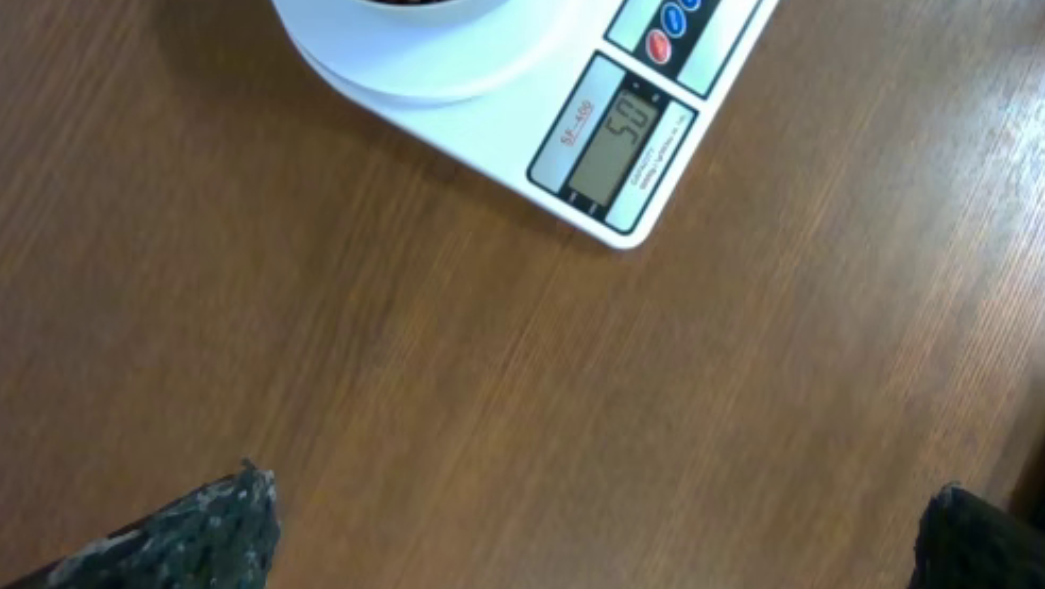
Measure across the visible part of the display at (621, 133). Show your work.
Actual size ≈ 5.2 cm
Edges: (587, 195), (642, 97)
Size in pixels = √((642 - 587)² + (195 - 97)²) = 112 px
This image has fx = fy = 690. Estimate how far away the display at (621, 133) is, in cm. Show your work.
Depth = focal length · actual size / size in pixels = 690 · 5.2 / 112 = 32.0 cm
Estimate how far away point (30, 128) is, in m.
0.332
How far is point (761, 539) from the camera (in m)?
0.328
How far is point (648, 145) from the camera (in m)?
0.319
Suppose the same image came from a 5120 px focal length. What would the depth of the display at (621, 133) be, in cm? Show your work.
Depth = focal length · actual size / size in pixels = 5120 · 5.2 / 112 = 237.7 cm
